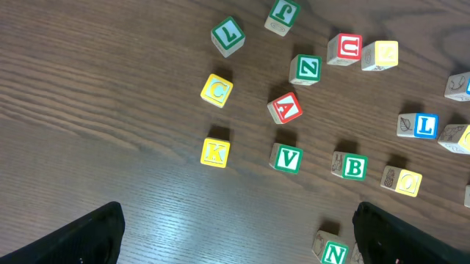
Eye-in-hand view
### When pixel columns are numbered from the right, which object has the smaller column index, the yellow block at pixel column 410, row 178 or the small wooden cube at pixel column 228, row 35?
The yellow block.

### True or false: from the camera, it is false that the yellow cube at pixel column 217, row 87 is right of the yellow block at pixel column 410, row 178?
True.

